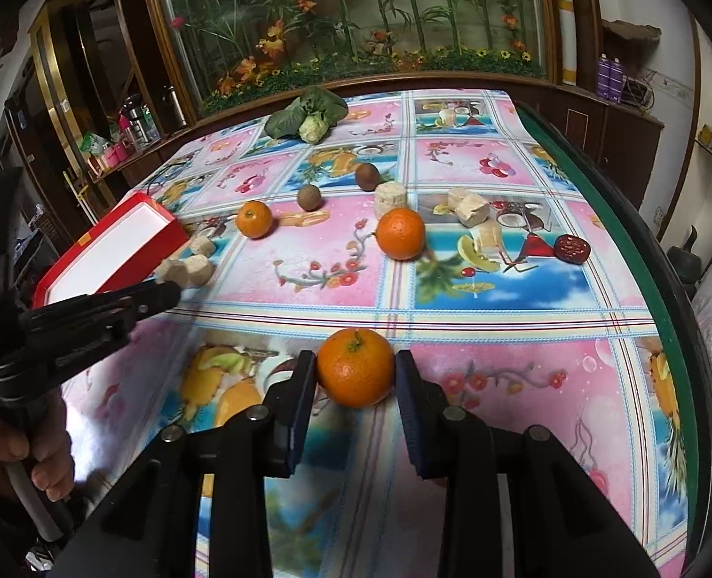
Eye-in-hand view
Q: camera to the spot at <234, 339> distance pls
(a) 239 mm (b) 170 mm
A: (b) 170 mm
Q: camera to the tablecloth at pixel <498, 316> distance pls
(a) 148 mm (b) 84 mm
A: (a) 148 mm
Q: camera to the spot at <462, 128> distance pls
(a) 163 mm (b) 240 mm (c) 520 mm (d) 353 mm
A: (d) 353 mm
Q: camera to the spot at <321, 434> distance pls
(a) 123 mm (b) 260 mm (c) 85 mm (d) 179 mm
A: (a) 123 mm
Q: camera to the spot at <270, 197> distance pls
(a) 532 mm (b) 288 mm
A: (b) 288 mm
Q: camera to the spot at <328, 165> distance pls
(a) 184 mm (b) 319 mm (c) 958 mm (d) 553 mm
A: (b) 319 mm
